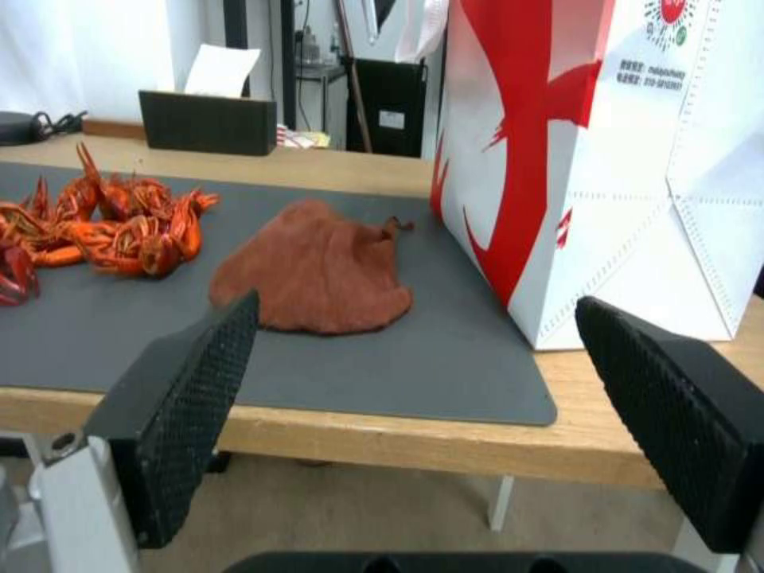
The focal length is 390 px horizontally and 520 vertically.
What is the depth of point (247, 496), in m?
1.094
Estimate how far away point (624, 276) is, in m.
0.292
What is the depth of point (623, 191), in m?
0.265
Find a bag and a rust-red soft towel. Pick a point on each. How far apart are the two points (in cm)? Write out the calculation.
Bag: pixel (601, 153), depth ≈ 25.6 cm
Rust-red soft towel: pixel (319, 267), depth ≈ 31.5 cm
Difference in the image plane ≈ 20.5 cm
Depth difference = 31.5 - 25.6 = 5.9 cm
Total distance = √(difference in the image plane² + depth difference²) = √(20.5² + 5.9²) = 21.3 cm
